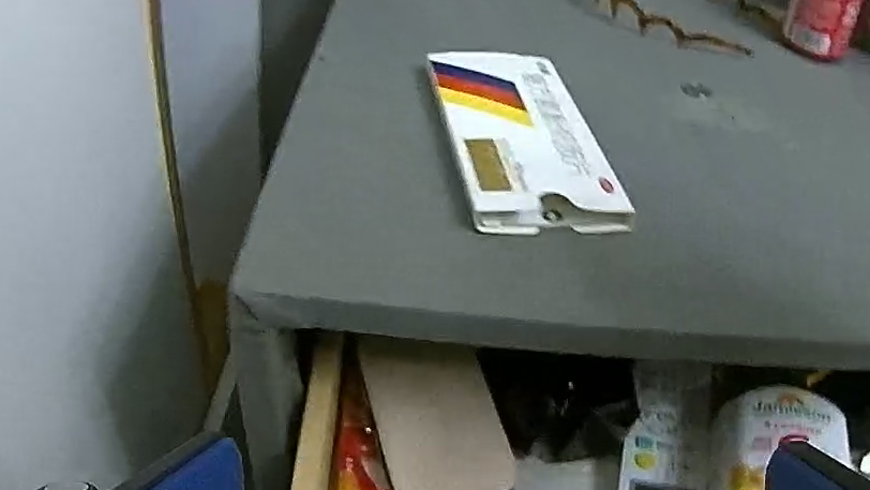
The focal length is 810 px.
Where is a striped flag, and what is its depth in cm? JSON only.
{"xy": [483, 89], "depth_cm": 42.0}
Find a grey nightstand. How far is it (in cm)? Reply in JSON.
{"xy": [748, 246], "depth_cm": 34.6}
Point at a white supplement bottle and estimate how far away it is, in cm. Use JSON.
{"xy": [746, 437], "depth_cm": 37.8}
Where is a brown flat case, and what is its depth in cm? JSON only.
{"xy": [437, 439], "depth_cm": 38.1}
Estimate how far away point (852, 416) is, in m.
0.399
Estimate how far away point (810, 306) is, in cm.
31.5
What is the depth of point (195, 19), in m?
0.549
